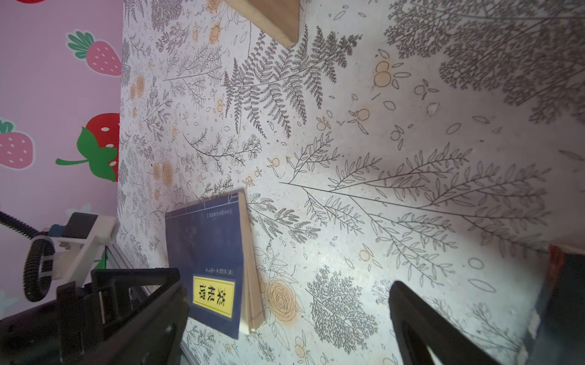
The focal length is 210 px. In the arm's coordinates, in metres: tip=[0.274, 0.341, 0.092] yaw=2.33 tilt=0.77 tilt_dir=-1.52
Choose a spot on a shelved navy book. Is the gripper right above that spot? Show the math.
Shelved navy book: pixel (210, 248)
Where the gripper would land: (351, 249)
Offset right in the image ≈ -0.173 m
Offset up in the image ≈ -0.029 m
Image right, in the arm's axes = (cos(yaw), sin(yaw)) = (cos(2.33), sin(2.33)) = (-0.688, 0.725)
Image up, in the arm's axes = (-sin(yaw), cos(yaw)) = (-0.725, -0.688)
Move = offset right × image right + offset up × image up = -0.173 × (-0.688, 0.725) + (-0.029) × (-0.725, -0.688) = (0.140, -0.105) m
Target = tip + move = (0.274, 0.341) + (0.140, -0.105) = (0.414, 0.236) m
Distance to move = √(0.140² + (-0.105)²) = 0.175 m
Lined up (within 0.02 m)? 0.175 ≥ 0.02, so no
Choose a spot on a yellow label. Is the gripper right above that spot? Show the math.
Yellow label: pixel (214, 290)
Where the gripper would land: (351, 249)
Offset right in the image ≈ -0.159 m
Offset up in the image ≈ -0.073 m
Image right, in the arm's axes = (cos(yaw), sin(yaw)) = (cos(2.33), sin(2.33)) = (-0.688, 0.725)
Image up, in the arm's axes = (-sin(yaw), cos(yaw)) = (-0.725, -0.688)
Move = offset right × image right + offset up × image up = -0.159 × (-0.688, 0.725) + (-0.073) × (-0.725, -0.688) = (0.162, -0.065) m
Target = tip + move = (0.274, 0.341) + (0.162, -0.065) = (0.436, 0.276) m
Distance to move = √(0.162² + (-0.065)²) = 0.175 m
Lined up (within 0.02 m)? 0.175 ≥ 0.02, so no
